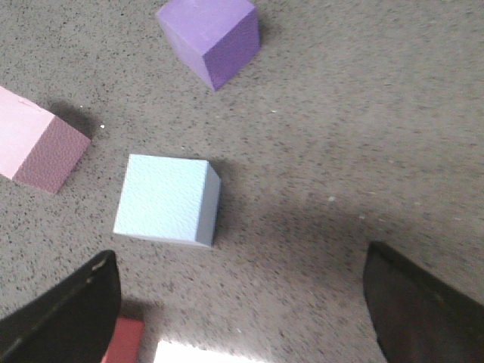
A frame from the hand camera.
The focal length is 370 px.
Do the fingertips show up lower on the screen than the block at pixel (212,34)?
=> yes
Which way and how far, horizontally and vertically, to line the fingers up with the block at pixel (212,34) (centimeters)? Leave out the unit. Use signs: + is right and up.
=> -2.6, +7.0
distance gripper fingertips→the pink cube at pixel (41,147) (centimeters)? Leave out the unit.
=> 24.6
